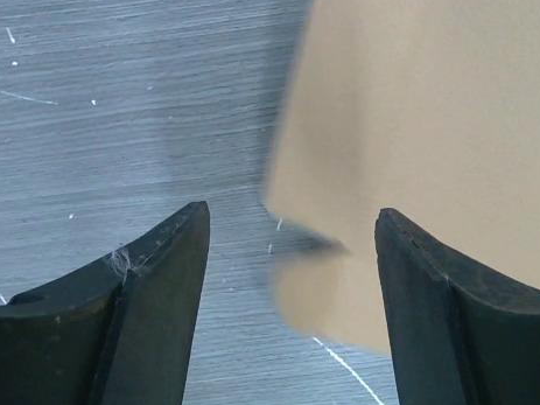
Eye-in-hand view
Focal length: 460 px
Estimate how much forward motion is left before the fingertips draw even with the paper box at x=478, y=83. In millimeters, please. Just the number. 138
Relative to the hand, does the paper box fall on the left or right? right
